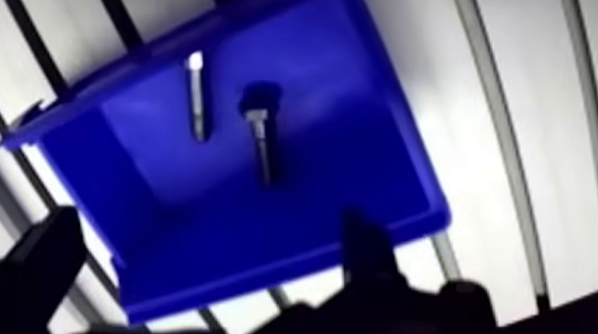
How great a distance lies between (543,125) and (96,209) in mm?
227

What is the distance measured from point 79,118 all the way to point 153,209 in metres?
0.06

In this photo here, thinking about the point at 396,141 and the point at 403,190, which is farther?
the point at 396,141

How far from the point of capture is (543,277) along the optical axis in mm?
302

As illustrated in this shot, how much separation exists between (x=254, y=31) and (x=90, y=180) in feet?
0.35

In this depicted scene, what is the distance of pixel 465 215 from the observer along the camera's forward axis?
0.915ft

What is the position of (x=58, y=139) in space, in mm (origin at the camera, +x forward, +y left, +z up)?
(237, 114, 13)

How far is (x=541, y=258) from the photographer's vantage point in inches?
11.54

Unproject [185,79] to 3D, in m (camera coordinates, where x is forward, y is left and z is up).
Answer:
(0.248, 0.053, 0.041)

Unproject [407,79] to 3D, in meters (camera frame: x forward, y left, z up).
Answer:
(0.245, -0.050, 0.041)

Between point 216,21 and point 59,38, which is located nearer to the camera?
point 216,21

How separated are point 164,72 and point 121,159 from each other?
5.3 centimetres

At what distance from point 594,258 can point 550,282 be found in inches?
1.23

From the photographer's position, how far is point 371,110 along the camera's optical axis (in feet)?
0.82

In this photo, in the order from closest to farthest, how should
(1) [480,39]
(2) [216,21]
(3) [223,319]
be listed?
(2) [216,21] < (1) [480,39] < (3) [223,319]

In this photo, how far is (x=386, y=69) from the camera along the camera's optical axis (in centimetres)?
16.8

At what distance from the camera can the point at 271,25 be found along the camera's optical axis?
23.4 cm

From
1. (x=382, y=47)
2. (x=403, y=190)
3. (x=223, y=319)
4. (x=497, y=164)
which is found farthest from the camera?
(x=223, y=319)

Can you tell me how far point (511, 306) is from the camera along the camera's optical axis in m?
0.31

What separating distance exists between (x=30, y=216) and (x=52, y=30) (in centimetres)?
12.2

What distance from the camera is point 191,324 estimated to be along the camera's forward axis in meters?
0.33

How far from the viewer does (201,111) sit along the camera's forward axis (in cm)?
24.8

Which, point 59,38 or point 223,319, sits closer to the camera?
point 59,38
